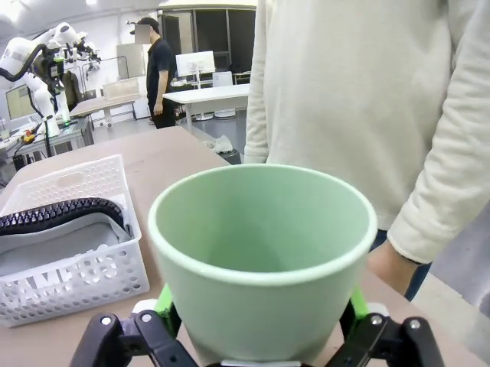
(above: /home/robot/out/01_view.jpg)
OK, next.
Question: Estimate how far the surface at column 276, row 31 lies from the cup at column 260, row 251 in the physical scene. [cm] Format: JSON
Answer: {"estimate_cm": 37.8}

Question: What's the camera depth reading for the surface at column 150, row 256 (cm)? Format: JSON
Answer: {"estimate_cm": 33.9}

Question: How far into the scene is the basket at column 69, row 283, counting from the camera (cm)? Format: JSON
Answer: {"estimate_cm": 24.3}

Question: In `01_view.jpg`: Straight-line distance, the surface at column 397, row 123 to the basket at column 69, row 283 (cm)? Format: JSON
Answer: {"estimate_cm": 41.3}

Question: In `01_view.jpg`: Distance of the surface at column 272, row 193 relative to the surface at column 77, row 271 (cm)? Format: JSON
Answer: {"estimate_cm": 22.8}

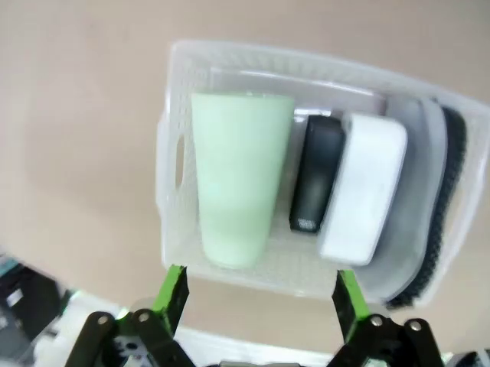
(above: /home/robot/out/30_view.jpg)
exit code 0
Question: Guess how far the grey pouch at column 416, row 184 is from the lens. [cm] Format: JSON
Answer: {"estimate_cm": 19.9}

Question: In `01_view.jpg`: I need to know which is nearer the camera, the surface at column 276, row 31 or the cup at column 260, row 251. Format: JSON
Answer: {"estimate": "cup at column 260, row 251"}

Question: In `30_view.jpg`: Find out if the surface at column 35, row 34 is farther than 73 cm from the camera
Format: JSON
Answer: {"estimate": false}

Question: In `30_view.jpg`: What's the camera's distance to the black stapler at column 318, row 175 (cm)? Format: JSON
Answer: {"estimate_cm": 22.8}

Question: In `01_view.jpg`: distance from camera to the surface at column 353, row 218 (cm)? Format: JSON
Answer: {"estimate_cm": 9.6}

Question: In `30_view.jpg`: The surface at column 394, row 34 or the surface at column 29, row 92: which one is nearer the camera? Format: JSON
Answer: {"estimate": "surface at column 394, row 34"}

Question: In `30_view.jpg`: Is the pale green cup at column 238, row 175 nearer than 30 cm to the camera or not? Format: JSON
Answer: {"estimate": true}

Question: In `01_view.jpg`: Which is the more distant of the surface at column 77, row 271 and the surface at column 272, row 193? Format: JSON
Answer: {"estimate": "surface at column 77, row 271"}

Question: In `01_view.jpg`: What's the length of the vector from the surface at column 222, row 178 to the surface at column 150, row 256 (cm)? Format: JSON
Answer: {"estimate_cm": 26.1}

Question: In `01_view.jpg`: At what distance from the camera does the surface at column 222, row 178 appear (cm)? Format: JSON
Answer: {"estimate_cm": 11.8}

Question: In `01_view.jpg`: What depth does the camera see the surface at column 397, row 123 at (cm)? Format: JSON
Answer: {"estimate_cm": 29.7}

